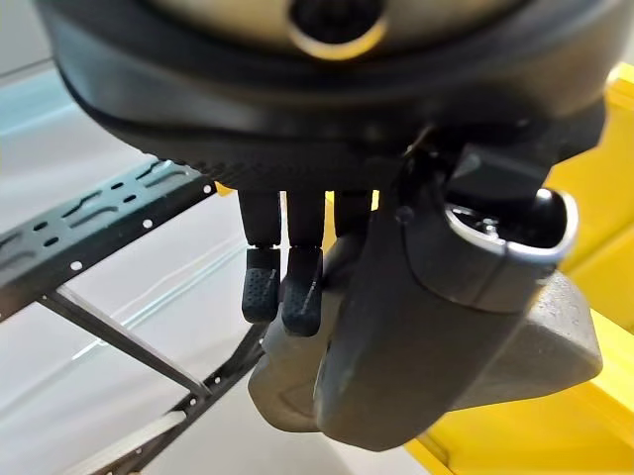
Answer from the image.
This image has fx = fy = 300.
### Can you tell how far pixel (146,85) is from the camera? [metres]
It's about 0.049 metres away.

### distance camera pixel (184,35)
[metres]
Estimated at 0.043 metres.

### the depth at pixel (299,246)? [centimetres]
It's about 15.3 centimetres away.

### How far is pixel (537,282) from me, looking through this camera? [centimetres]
Around 6.1 centimetres.

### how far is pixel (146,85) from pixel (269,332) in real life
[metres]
I get 0.146 metres.

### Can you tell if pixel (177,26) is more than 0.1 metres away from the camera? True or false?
False

